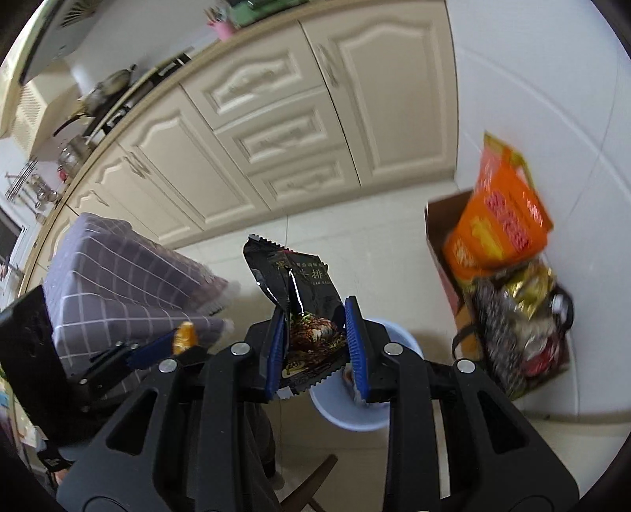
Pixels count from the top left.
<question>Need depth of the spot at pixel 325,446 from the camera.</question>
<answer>564 mm.</answer>
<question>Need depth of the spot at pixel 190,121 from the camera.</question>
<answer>660 mm.</answer>
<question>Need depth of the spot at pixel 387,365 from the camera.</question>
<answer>72 mm.</answer>
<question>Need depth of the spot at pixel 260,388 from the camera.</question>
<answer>63 mm.</answer>
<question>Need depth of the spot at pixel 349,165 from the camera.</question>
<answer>860 mm.</answer>
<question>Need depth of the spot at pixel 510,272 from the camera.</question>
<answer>403 mm.</answer>
